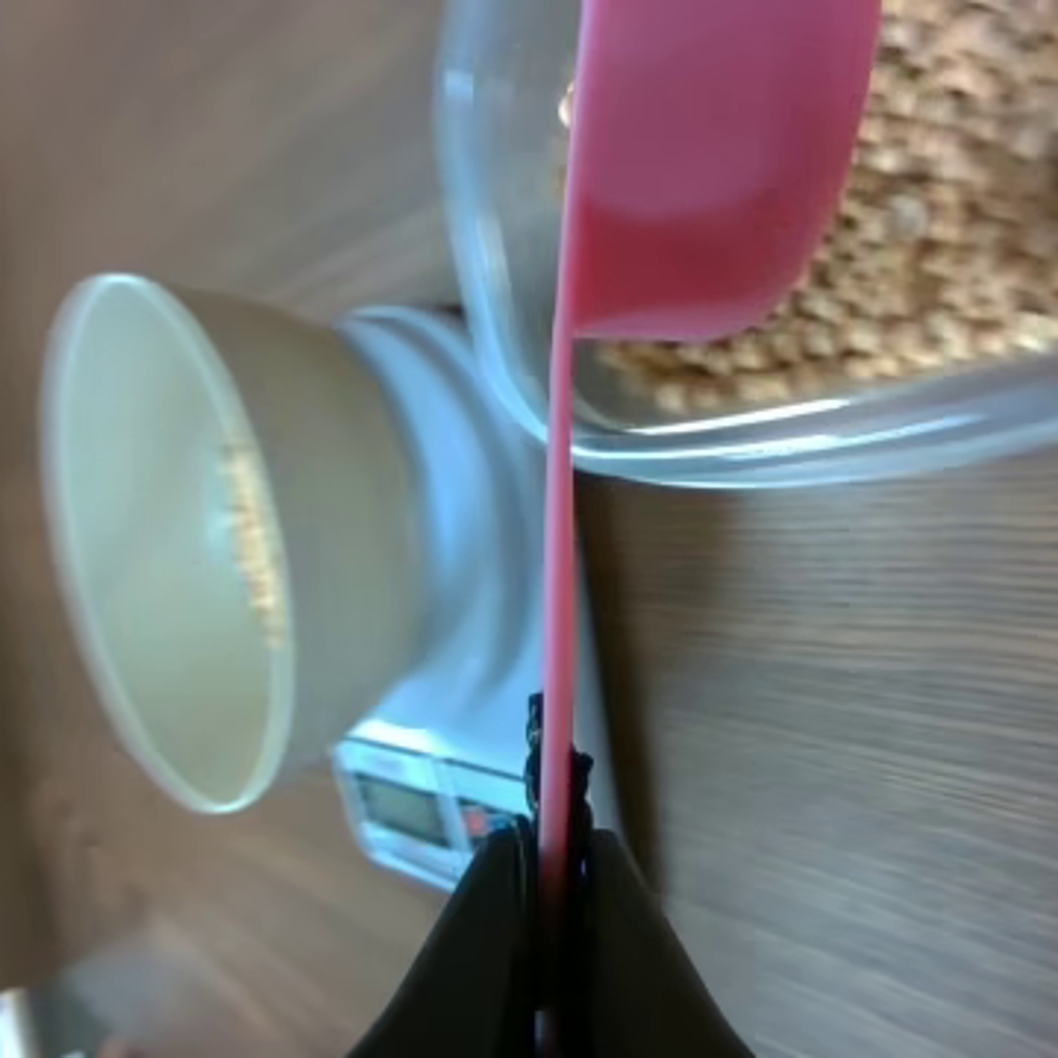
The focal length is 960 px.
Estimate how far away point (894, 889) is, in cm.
24.1
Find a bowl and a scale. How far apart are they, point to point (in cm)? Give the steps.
Bowl: pixel (289, 645), depth ≈ 24.0 cm
Scale: pixel (433, 753), depth ≈ 34.7 cm
Difference in the image plane ≈ 5.7 cm
Depth difference = 34.7 - 24.0 = 10.7 cm
Straight-line distance = √(difference in the image plane² + depth difference²) = √(5.7² + 10.7²) = 12.1 cm
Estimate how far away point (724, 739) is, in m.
0.274
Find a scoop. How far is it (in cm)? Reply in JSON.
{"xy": [721, 83], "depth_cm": 11.4}
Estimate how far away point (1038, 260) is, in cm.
16.2
